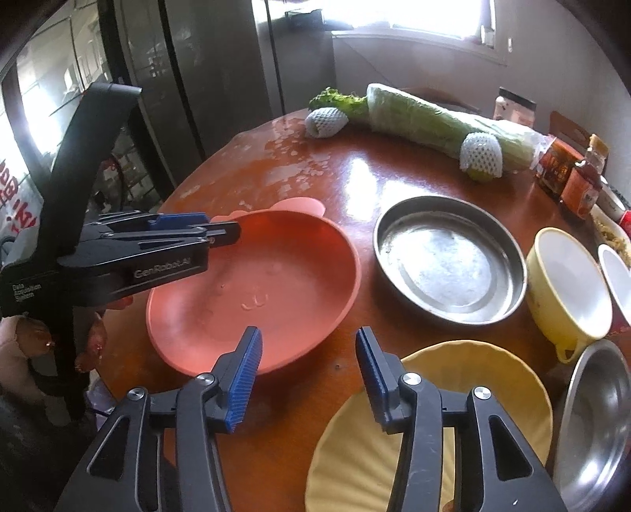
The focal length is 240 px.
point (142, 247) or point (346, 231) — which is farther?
point (346, 231)

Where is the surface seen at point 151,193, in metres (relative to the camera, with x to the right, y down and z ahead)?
(-1.126, -0.532, 1.382)

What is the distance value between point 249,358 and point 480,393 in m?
0.093

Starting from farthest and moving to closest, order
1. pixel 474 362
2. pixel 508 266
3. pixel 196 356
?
pixel 508 266, pixel 196 356, pixel 474 362

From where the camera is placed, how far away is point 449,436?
101 millimetres

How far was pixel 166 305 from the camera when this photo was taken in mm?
158

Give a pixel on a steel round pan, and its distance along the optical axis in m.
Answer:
(450,256), 0.188 m

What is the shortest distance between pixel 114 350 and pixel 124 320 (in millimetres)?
32

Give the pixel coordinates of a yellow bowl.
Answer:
[568, 284]

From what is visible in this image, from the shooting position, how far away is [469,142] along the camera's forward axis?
9.16 inches

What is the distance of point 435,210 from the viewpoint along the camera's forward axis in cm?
21.2

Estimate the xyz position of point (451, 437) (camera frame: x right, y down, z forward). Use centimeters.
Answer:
(8.3, 9.9, 10.0)

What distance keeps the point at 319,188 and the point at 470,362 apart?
0.227 meters

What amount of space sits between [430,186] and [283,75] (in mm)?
803

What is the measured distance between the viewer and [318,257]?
18.4 centimetres

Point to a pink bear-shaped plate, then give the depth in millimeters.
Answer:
(268,284), 182 millimeters

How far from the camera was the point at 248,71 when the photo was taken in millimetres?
617

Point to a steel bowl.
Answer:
(600, 418)

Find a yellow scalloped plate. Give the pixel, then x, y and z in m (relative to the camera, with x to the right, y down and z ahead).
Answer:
[490,365], at (0.107, 0.058, 0.109)

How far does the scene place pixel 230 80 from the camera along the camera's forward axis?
0.669 meters

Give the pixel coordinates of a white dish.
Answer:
(617, 276)

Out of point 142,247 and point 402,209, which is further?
point 402,209

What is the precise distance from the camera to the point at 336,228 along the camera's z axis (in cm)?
17.5
